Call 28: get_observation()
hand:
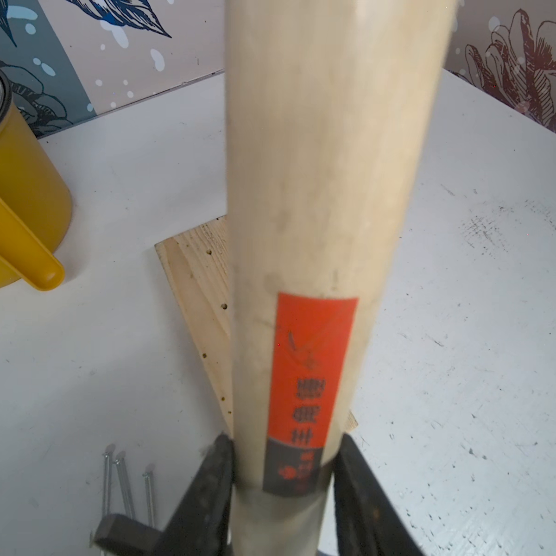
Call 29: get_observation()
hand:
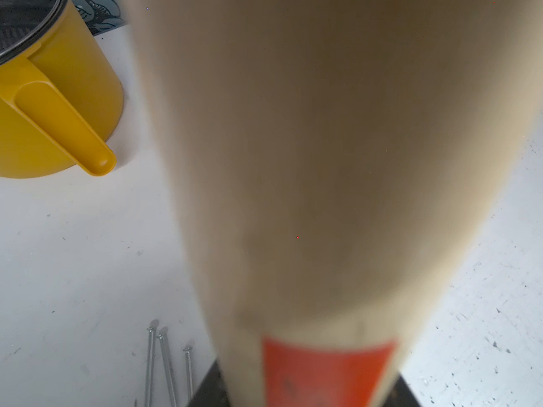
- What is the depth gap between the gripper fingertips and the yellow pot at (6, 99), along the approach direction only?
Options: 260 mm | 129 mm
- 129 mm
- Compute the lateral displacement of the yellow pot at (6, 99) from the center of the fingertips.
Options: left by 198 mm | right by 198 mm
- left by 198 mm
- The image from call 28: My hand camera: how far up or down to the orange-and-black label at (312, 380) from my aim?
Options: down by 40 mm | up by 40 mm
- up by 40 mm
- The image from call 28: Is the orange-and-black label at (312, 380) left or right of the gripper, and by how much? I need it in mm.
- Right by 6 mm
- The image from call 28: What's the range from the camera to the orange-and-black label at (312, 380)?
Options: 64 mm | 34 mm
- 64 mm
